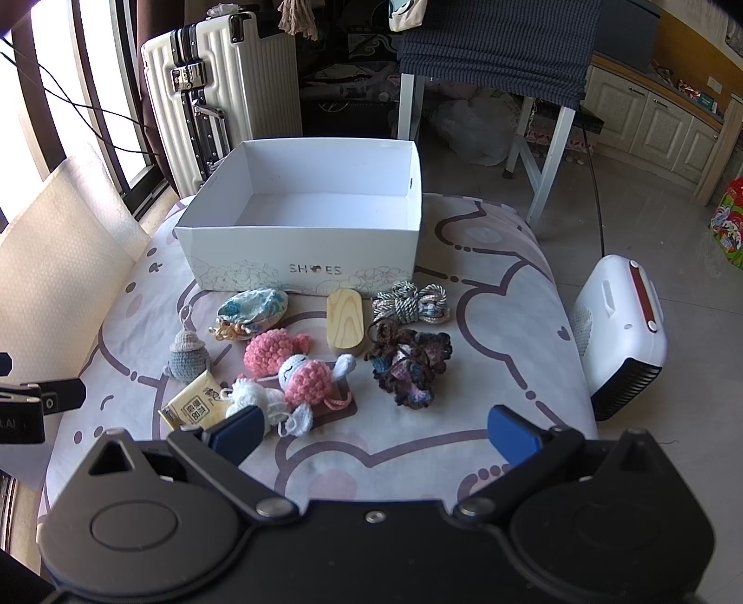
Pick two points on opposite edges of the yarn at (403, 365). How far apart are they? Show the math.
Physical span ≈ 7.0 cm
Edges: (394, 395), (414, 330)
Span in pixels = sqrt((414 - 394)^2 + (395 - 330)^2) = 68 px
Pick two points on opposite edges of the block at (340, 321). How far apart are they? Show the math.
Physical span ≈ 4.4 cm
Edges: (326, 321), (363, 321)
Span in pixels = 363 - 326 = 37 px
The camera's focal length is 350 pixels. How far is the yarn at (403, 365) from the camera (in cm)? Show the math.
Depth = focal length * physical span / span in pixels = 350 * 7.0 / 68 = 36.0 cm
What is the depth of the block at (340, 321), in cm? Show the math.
Depth = focal length * physical span / span in pixels = 350 * 4.4 / 37 = 41.6 cm
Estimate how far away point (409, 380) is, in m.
0.342
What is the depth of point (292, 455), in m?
0.324
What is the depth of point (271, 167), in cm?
56.1
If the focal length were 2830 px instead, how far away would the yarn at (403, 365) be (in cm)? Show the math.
Depth = focal length * physical span / span in pixels = 2830 * 7.0 / 68 = 291.3 cm
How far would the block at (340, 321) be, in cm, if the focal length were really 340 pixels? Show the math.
Depth = focal length * physical span / span in pixels = 340 * 4.4 / 37 = 40.4 cm
